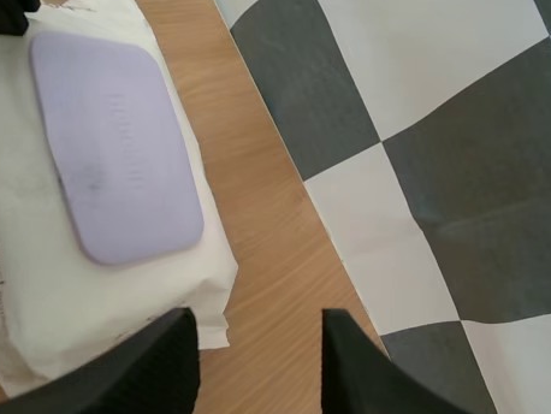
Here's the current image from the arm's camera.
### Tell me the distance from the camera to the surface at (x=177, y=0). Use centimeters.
I'd estimate 39.4 centimeters.

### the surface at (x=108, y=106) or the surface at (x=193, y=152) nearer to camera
The surface at (x=108, y=106) is in front.

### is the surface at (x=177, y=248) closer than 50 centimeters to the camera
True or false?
True.

